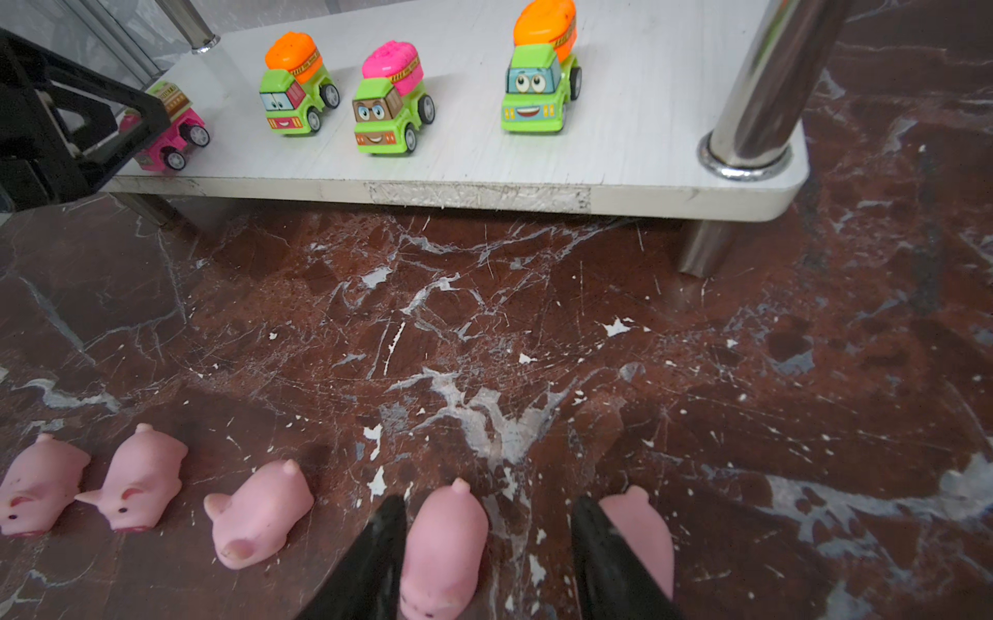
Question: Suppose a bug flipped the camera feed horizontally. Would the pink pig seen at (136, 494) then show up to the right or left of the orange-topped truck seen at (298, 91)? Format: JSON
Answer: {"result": "right"}

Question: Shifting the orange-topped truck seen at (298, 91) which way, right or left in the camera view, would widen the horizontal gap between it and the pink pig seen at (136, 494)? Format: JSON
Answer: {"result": "right"}

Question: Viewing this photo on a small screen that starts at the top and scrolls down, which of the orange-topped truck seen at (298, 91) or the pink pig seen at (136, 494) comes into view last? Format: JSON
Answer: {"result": "the pink pig"}

